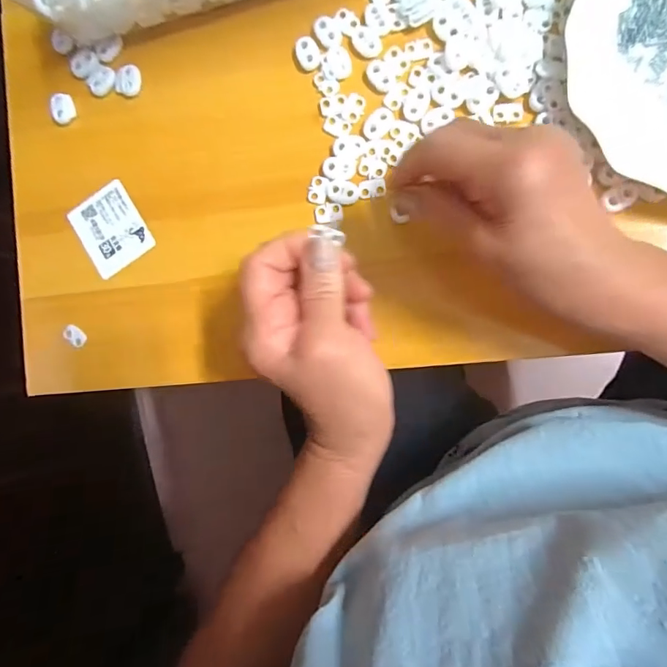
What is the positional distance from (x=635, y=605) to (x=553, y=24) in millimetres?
326

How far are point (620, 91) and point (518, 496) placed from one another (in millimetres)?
253

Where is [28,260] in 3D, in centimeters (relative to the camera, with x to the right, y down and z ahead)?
(-23.3, -5.6, 35.3)

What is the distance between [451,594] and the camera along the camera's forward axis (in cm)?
20.4

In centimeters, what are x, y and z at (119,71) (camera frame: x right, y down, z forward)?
(-15.7, -19.3, 34.0)

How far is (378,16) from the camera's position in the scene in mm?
315

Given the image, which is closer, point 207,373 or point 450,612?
point 450,612

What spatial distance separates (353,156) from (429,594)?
0.26 meters

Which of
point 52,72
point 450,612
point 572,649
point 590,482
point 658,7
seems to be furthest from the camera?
point 52,72

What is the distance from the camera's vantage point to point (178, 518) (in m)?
0.85

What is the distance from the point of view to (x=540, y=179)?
19.9 cm

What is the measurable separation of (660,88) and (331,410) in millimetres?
284

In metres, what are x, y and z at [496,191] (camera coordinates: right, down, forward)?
(0.073, -0.063, 0.207)

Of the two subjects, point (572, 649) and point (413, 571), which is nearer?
point (572, 649)

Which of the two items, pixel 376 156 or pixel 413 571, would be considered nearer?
pixel 413 571

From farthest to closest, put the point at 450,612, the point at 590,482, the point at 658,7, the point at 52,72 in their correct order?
the point at 52,72 > the point at 658,7 > the point at 590,482 > the point at 450,612

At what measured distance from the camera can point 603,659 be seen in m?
0.17

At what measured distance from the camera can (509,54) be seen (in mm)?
297

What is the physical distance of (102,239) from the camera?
0.35 m

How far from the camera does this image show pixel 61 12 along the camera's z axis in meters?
0.29

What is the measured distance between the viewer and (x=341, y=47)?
31.8 centimetres

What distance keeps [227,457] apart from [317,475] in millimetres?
677

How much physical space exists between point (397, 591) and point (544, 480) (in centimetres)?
10.5
